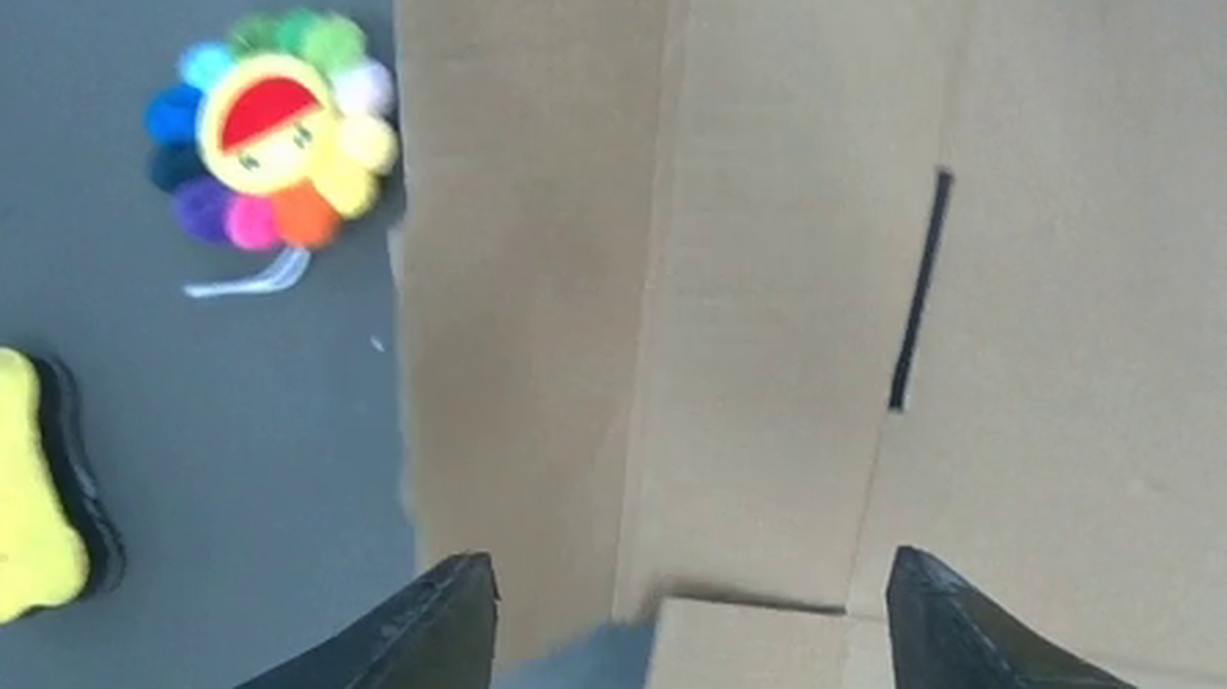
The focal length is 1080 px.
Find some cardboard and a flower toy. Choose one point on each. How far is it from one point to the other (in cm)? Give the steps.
Cardboard: at (1211, 377), depth ≈ 28.6 cm
Flower toy: at (273, 135), depth ≈ 28.6 cm
Difference across the image ≈ 26.0 cm
Depth difference = 28.6 - 28.6 = 0.0 cm
Straight-line distance = √(difference across the image² + depth difference²) = √(26.0² + 0.0²) = 26.0 cm
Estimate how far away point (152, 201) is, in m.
0.308
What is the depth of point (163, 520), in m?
0.305
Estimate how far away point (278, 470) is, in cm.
30.3
